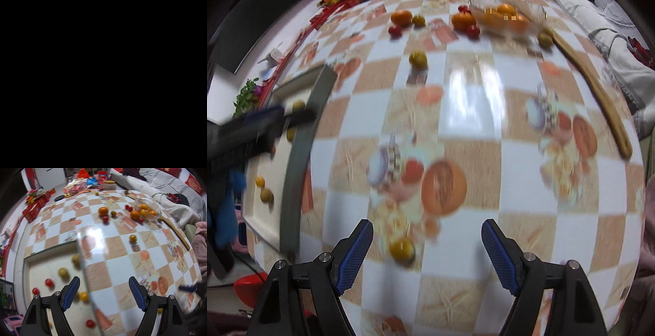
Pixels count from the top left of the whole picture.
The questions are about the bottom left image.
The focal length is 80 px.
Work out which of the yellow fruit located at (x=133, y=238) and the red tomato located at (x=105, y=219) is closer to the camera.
The yellow fruit

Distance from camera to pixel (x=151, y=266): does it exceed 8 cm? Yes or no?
Yes

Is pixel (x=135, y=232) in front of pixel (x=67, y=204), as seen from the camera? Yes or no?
Yes

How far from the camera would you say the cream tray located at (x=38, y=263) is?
18.9 cm

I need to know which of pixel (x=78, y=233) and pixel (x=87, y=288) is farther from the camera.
Pixel (x=78, y=233)

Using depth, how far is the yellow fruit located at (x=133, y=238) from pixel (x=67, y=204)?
36.4 cm

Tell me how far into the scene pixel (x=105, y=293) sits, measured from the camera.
16.8 cm

